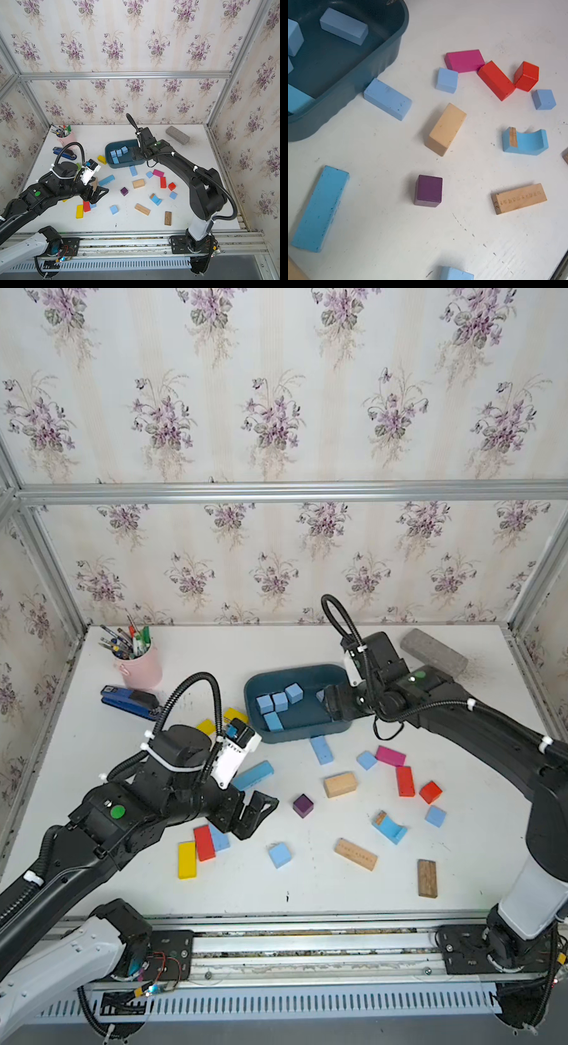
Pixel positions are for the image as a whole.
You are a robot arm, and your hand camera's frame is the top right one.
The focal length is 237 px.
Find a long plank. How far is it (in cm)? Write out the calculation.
Location: (320, 208)
Endpoints: (307, 203), (334, 215)
Span in the image = √((334 − 307)² + (215 − 203)²) = 30 px
Actual span ≈ 3.2 cm
Distance from the camera = focal length × actual span ÷ span in the image = 237 × 3.2 ÷ 30 = 25.3 cm
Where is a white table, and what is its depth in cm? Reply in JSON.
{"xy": [385, 236], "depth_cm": 28.0}
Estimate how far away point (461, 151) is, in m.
0.340
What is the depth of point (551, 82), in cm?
43.0
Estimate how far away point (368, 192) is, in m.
0.292
